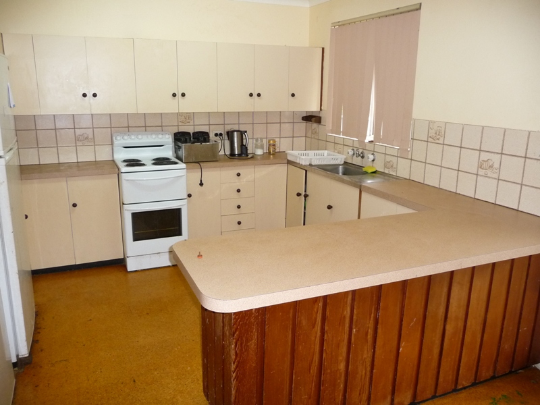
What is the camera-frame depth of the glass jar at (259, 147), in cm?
446.9
